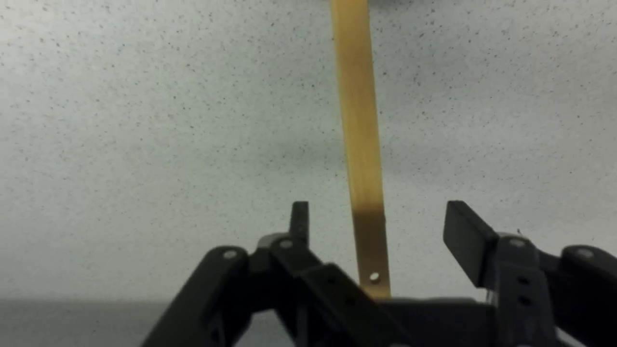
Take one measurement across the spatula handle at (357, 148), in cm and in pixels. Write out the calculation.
Real span ≈ 1.4 cm
Opposite edges: (345, 150), (379, 147)
Span in pixels = √((379 - 345)² + (150 - 147)²) = 34 px
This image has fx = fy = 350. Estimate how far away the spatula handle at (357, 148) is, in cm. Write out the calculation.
Distance = focal length × real span / span in pixels = 350 × 1.4 / 34 = 14.4 cm
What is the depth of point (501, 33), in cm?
25.4
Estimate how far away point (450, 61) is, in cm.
26.6
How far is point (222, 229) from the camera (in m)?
0.373
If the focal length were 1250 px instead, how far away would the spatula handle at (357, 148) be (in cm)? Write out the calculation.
Distance = focal length × real span / span in pixels = 1250 × 1.4 / 34 = 51.5 cm
